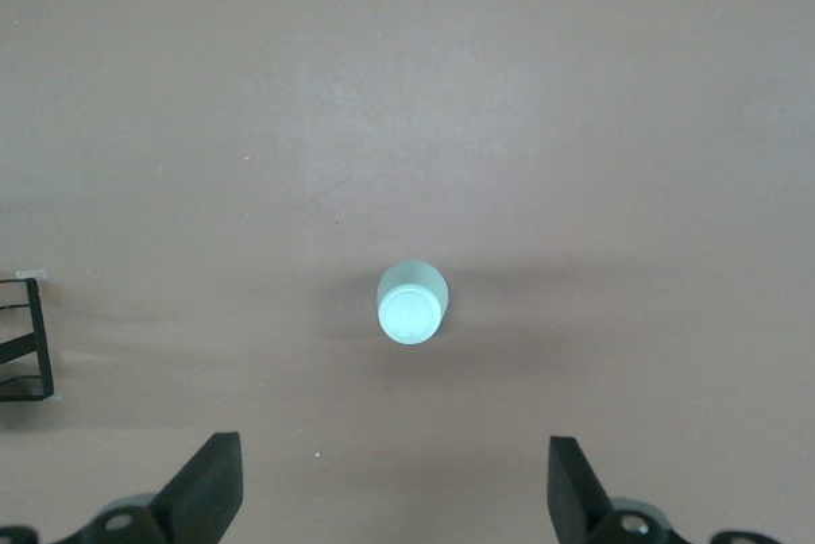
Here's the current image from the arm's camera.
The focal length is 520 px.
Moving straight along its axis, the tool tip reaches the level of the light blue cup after three hundred three millimetres.
